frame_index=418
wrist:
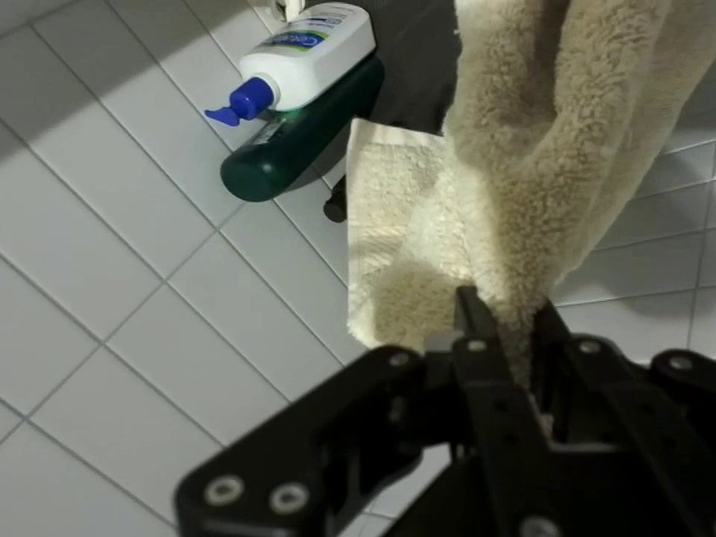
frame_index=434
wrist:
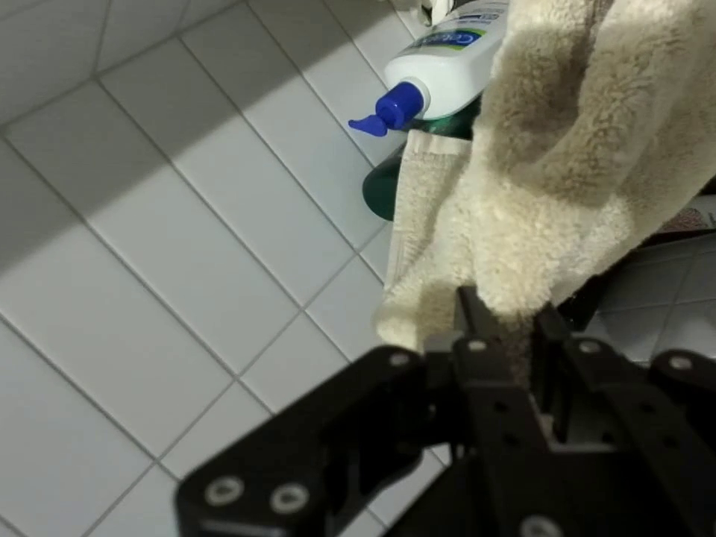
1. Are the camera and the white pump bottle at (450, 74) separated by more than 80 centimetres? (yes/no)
no
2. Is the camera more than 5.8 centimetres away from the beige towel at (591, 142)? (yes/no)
yes
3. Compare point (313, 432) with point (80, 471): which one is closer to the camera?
point (313, 432)
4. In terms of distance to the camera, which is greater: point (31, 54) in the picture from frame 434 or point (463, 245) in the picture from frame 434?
point (31, 54) in the picture from frame 434
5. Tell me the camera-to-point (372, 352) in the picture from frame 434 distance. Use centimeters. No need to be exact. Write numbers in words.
twelve centimetres
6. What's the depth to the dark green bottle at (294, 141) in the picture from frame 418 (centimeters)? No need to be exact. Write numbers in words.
fifty-two centimetres
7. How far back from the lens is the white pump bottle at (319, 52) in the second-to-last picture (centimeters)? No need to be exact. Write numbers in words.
fifty-three centimetres
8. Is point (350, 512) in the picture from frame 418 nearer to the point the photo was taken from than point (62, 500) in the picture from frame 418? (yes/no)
yes
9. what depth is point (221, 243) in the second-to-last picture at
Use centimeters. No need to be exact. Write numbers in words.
fifty-five centimetres
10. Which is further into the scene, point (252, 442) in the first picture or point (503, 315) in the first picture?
point (503, 315) in the first picture
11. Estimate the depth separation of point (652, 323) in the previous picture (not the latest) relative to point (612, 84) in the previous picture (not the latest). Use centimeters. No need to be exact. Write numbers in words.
twenty-eight centimetres
